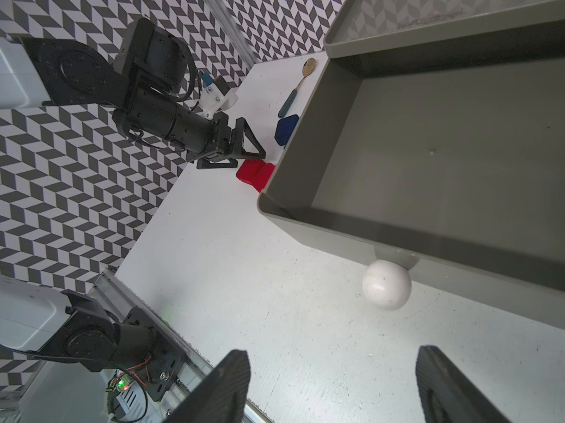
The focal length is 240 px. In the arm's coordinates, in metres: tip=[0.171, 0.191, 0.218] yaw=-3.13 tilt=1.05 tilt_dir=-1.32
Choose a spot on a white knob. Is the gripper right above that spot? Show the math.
White knob: at (388, 284)
Where the gripper would land: (396, 367)
Offset right in the picture ≈ 0.022 m (as if seen from straight overhead; perspective puts the point's pixel left of the landing spot)
Offset up in the picture ≈ 0.034 m
Picture right, in the arm's axes = (cos(yaw), sin(yaw)) = (cos(-3.13), sin(-3.13)) = (-1.000, -0.012)
Picture up, in the arm's axes = (-sin(yaw), cos(yaw)) = (0.012, -1.000)
Move = offset right × picture right + offset up × picture up = 0.022 × (-1.000, -0.012) + 0.034 × (0.012, -1.000) = (-0.022, -0.034) m
Goal = tip + move = (0.171, 0.191) + (-0.022, -0.034) = (0.149, 0.157) m
Distance to move = √((-0.022)² + (-0.034)²) = 0.040 m
Lined up (within 0.02 m)? 0.040 ≥ 0.02, so no
